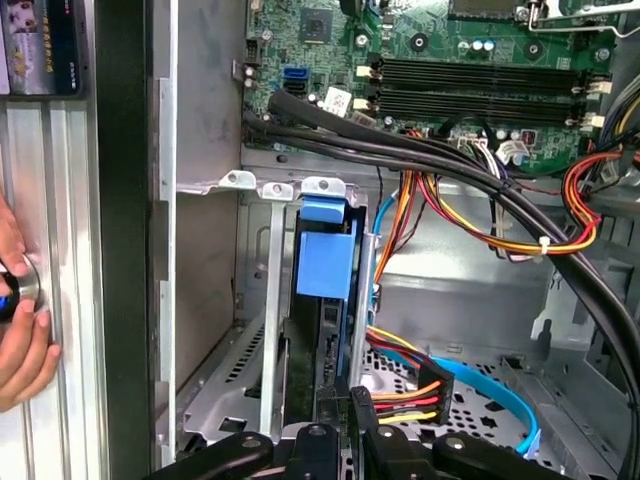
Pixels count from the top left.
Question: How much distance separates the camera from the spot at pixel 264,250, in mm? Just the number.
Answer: 324

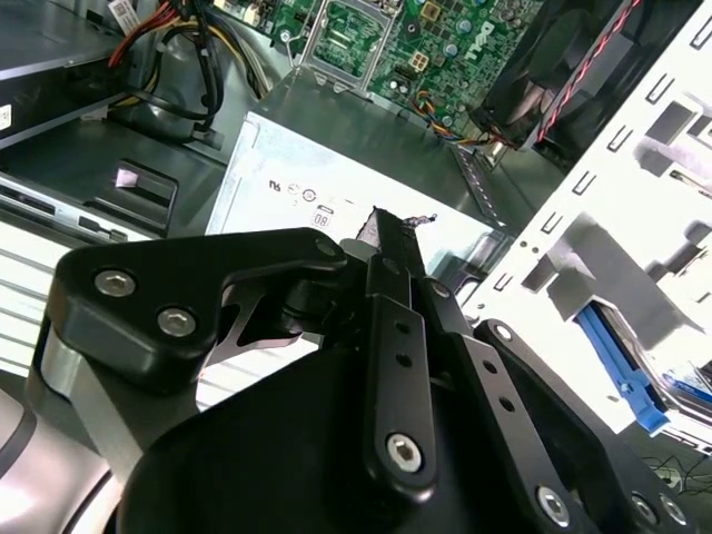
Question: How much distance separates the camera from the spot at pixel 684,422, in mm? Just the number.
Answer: 295

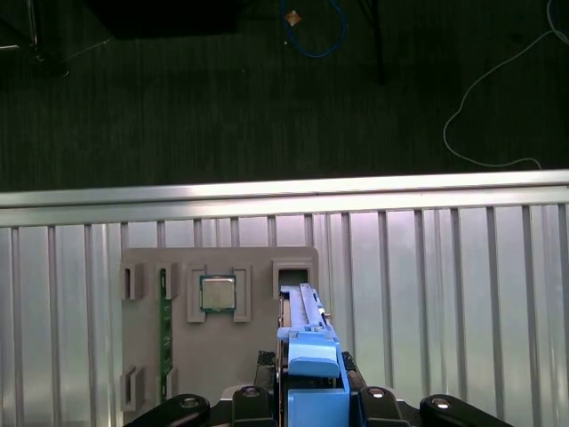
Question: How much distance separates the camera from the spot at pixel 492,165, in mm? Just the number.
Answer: 1209

